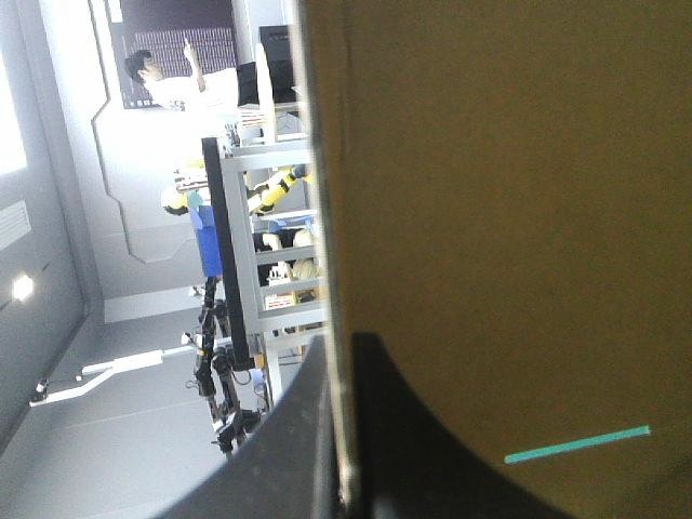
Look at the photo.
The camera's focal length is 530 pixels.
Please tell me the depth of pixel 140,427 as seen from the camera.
129.3 in
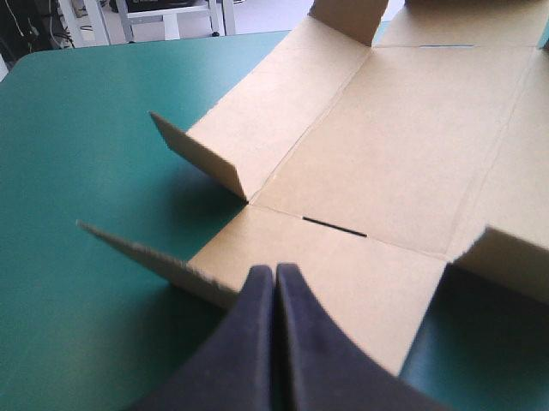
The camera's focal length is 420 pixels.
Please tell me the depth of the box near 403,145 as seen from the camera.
15.2 in
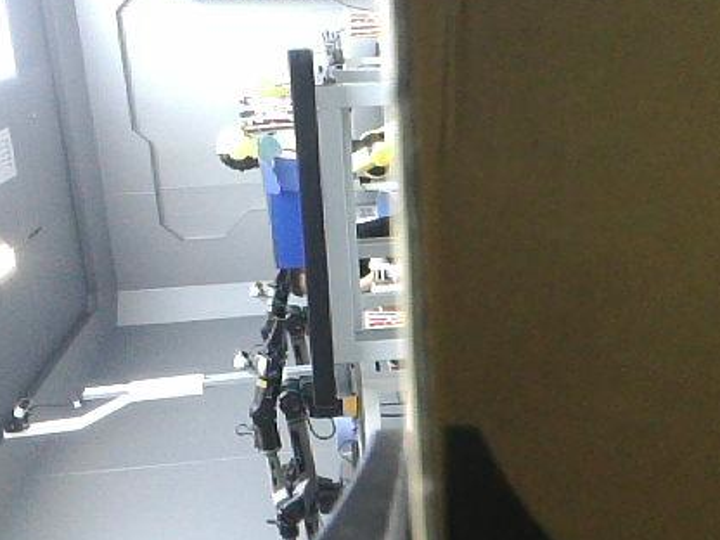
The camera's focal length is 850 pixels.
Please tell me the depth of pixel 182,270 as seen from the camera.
184.4 in
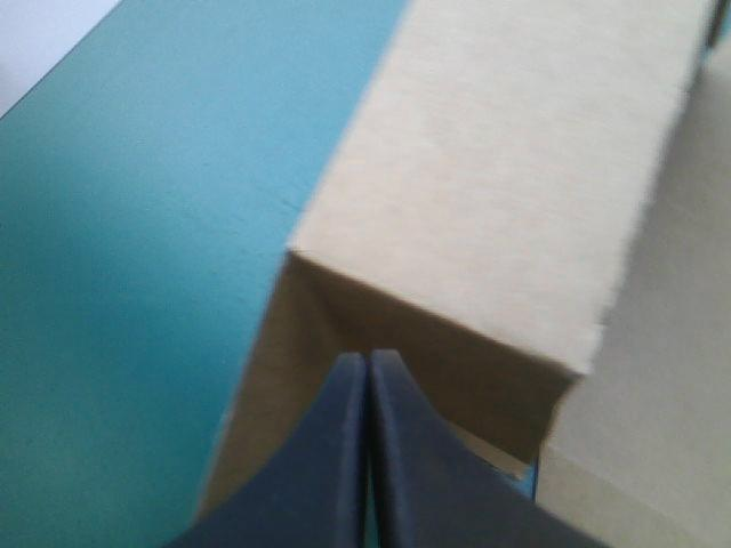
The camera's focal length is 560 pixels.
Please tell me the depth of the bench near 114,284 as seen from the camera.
16.2 in
